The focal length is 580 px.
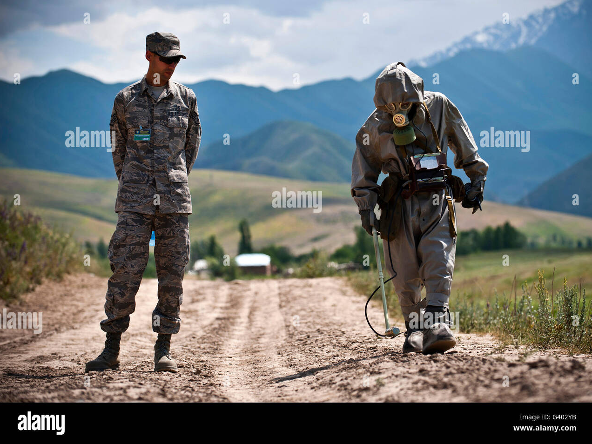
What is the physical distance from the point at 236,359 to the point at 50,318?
4571mm

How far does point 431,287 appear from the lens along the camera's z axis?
4647mm

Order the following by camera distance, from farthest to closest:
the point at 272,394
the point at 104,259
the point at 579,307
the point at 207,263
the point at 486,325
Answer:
the point at 207,263
the point at 104,259
the point at 486,325
the point at 579,307
the point at 272,394

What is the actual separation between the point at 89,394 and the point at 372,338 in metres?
3.44

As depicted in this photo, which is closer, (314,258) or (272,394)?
(272,394)

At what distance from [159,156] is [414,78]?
222 cm

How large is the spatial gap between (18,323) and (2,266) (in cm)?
223

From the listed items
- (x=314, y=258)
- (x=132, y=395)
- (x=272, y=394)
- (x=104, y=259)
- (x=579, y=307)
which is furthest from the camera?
(x=104, y=259)

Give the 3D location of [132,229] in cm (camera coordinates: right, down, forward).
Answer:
(-129, 6, 460)

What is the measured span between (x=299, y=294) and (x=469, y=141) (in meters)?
6.99

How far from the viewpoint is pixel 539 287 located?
588 cm

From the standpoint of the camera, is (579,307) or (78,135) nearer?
(579,307)

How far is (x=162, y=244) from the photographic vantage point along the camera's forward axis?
15.6 ft

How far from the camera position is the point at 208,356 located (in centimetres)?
613

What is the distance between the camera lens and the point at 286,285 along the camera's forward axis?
13.5m

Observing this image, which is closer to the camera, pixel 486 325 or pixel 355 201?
pixel 355 201

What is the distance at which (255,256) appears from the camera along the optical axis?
4319 centimetres

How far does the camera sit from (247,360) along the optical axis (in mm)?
5946

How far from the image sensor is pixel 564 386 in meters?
2.97

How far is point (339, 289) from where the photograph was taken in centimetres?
1218

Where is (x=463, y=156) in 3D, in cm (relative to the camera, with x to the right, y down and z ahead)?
(148, -58, 516)

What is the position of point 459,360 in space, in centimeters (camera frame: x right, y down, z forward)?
(110, 93, 393)

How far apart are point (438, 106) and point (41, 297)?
28.6 feet
